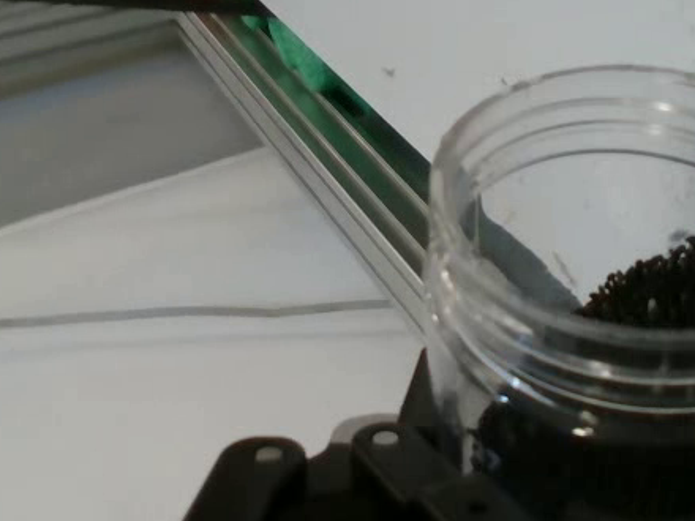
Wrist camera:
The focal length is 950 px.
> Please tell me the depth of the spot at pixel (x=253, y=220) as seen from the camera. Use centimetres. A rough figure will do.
89 centimetres.
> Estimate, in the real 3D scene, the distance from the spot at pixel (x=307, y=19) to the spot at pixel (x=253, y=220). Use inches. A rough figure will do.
10 inches.
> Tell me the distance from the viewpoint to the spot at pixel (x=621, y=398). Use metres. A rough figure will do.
0.13 metres.
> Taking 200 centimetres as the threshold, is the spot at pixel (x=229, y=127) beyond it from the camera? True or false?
False.
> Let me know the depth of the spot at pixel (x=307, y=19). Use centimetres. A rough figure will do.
69 centimetres.
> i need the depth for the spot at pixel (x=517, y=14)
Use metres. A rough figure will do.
0.44 metres.
